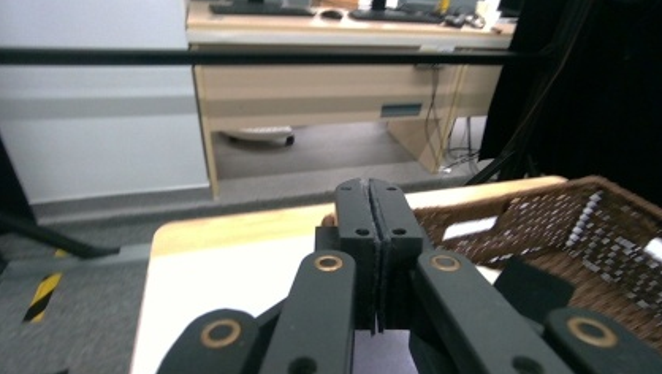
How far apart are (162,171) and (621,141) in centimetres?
182.5

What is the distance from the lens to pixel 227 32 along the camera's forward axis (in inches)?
48.59

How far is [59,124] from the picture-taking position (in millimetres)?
1227

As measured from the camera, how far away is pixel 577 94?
144.7 cm

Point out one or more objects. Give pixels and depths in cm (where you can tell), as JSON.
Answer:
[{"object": "lavender cloth", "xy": [385, 357]}, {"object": "desk", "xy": [327, 86], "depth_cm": 148.5}]

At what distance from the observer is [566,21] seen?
127.0cm

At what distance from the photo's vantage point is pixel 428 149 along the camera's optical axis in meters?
1.88

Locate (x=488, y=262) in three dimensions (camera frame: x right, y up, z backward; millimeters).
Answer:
(205, -98, -445)

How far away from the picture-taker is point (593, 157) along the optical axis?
140.4cm

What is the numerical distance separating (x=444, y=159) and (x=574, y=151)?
60.3 centimetres

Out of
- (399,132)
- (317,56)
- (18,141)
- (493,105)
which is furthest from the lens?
(399,132)

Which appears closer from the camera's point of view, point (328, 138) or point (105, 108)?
point (105, 108)

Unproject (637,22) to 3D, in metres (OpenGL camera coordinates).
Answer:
(1.082, 0.579, -1.214)

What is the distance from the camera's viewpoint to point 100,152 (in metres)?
1.33

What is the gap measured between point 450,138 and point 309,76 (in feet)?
3.05

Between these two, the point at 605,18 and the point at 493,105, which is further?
the point at 493,105

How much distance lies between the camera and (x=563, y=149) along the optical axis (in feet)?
5.04

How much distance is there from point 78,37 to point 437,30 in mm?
1358
